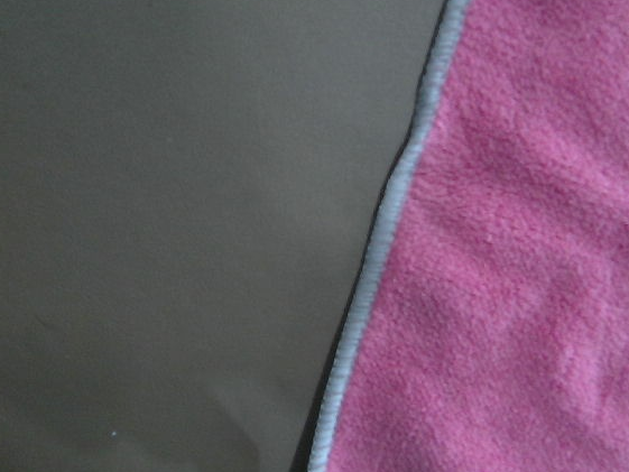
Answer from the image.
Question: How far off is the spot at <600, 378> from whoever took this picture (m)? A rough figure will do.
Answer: 0.16 m

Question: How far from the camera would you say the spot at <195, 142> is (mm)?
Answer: 152 mm

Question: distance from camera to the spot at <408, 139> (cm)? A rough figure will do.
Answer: 16 cm

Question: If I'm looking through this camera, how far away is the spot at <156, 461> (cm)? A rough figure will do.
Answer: 16 cm

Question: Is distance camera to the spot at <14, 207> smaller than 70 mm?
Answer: no

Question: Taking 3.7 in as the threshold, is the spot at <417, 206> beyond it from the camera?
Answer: yes

